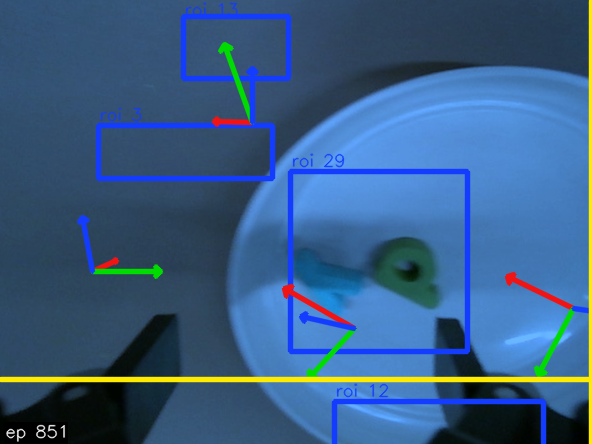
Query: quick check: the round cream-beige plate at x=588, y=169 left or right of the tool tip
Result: right
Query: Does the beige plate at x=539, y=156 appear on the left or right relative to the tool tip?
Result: right
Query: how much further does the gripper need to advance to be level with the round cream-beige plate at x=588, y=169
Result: 28 mm
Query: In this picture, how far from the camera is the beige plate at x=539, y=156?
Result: 187 mm
